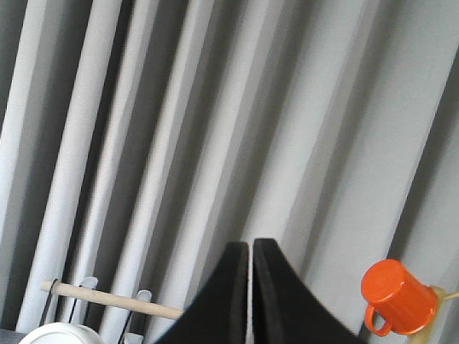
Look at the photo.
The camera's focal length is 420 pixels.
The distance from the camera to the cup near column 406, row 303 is 49.6 centimetres.
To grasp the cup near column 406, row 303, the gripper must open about 8.7 centimetres.
